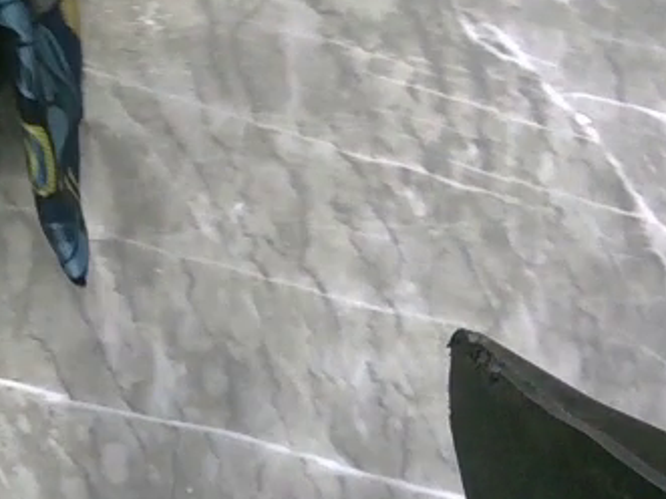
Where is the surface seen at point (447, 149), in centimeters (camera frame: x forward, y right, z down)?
(21.7, 2.7, -2.4)

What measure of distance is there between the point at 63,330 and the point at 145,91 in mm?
60

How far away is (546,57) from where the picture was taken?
220mm

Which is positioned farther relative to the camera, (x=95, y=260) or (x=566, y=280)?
(x=566, y=280)

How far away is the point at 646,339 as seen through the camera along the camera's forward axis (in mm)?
232

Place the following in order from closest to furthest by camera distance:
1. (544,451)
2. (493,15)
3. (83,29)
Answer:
(544,451) < (83,29) < (493,15)

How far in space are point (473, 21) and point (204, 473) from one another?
0.127 metres

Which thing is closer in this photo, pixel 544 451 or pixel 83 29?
pixel 544 451

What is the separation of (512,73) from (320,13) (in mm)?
49

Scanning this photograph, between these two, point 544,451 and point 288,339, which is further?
point 288,339

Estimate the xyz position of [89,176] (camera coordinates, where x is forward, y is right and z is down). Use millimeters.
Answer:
(199, -57, -17)

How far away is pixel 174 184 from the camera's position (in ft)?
0.666

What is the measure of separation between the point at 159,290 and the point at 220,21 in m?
0.065

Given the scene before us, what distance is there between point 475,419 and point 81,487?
11.1cm

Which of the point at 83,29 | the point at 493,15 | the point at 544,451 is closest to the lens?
the point at 544,451

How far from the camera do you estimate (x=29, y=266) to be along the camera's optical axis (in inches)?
7.77

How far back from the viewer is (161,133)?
0.201 meters

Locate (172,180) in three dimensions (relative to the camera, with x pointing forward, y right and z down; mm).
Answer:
(203, -38, -16)

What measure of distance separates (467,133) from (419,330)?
1.94 inches

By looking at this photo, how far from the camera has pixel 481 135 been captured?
218mm

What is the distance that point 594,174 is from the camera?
0.739 ft

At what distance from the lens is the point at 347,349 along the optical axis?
21.5 centimetres

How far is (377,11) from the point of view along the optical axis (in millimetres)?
210
